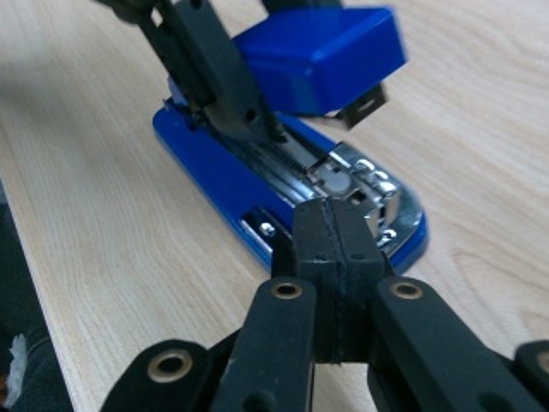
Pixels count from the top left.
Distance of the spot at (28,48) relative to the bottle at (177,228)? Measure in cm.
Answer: not visible
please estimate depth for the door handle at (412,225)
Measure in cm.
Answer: no door handle visible
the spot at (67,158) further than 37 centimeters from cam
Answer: no
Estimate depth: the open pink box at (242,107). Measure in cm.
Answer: no open pink box in view
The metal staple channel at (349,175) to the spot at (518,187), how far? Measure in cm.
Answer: approx. 7.0 centimeters
